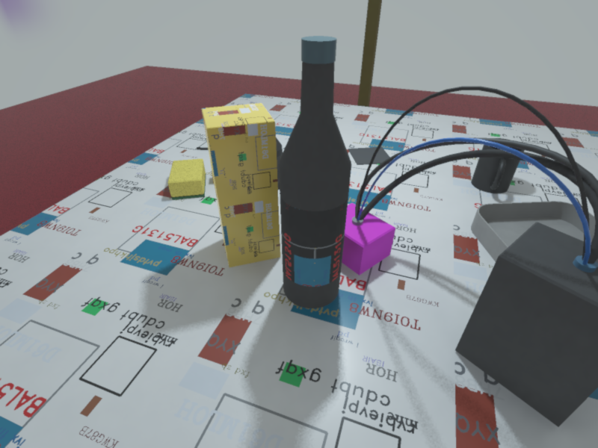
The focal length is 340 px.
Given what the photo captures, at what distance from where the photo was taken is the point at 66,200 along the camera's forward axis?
644mm

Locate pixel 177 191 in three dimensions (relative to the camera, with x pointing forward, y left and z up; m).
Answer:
(0.635, 0.226, 0.060)

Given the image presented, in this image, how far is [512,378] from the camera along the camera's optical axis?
34.0cm

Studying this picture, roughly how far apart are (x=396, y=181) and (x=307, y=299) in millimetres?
201

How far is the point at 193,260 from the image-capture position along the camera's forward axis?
1.668 ft

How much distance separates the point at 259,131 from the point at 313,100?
0.11m

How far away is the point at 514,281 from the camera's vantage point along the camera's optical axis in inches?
11.78

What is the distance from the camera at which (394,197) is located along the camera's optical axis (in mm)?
654

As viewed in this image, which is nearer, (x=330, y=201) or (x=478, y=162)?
(x=330, y=201)

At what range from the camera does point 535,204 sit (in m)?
0.58

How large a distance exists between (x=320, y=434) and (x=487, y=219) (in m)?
0.46

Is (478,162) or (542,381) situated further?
(478,162)

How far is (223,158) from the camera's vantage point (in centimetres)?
39.8

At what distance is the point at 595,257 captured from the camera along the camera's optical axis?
0.924 ft

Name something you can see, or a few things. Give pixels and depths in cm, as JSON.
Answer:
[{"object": "sponge", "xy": [187, 179], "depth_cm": 63.0}, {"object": "box", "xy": [245, 180], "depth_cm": 42.3}, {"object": "mug", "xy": [491, 170], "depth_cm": 64.5}, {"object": "tile", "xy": [366, 154], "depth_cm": 80.2}]

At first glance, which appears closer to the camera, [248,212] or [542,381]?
[542,381]

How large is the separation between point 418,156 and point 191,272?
0.58m

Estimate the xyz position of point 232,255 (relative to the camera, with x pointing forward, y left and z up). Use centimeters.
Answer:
(48.5, 9.5, -4.5)
